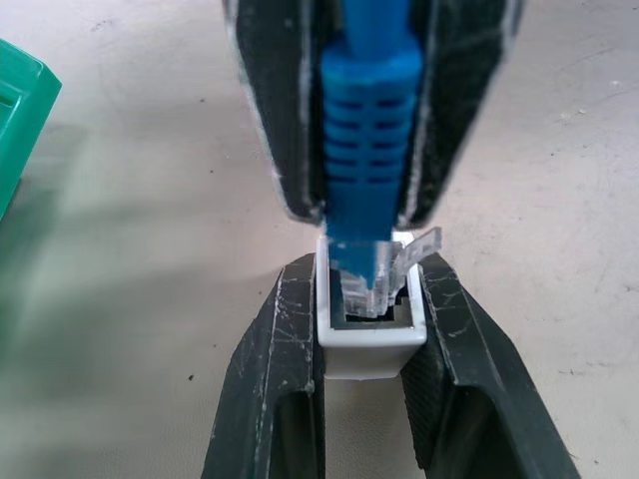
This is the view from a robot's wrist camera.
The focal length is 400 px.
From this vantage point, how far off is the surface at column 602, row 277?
approximately 97 millimeters

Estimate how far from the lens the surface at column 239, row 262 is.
approximately 106 millimeters

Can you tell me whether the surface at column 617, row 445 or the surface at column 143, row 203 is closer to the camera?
the surface at column 617, row 445

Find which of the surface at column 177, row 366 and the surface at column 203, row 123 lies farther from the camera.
the surface at column 203, row 123

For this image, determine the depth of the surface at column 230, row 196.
approximately 117 millimeters

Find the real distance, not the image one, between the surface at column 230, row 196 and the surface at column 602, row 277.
approximately 102 millimeters

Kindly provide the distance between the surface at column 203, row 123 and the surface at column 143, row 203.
approximately 34 millimeters

